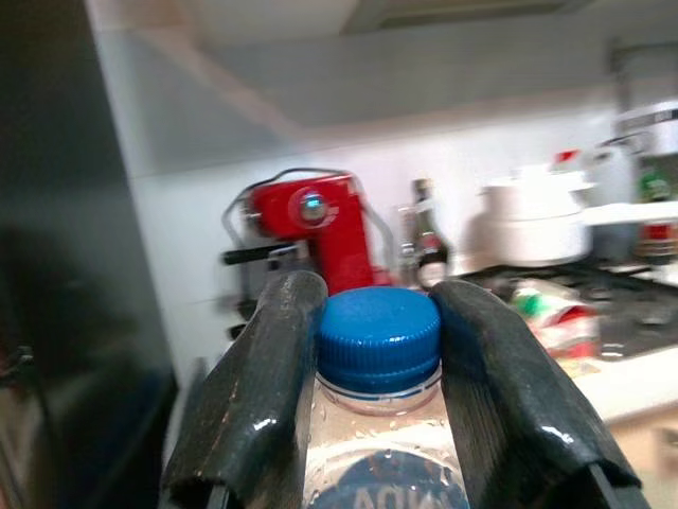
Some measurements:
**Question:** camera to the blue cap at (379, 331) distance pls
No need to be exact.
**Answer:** 3 in.

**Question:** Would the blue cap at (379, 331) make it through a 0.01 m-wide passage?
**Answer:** No.

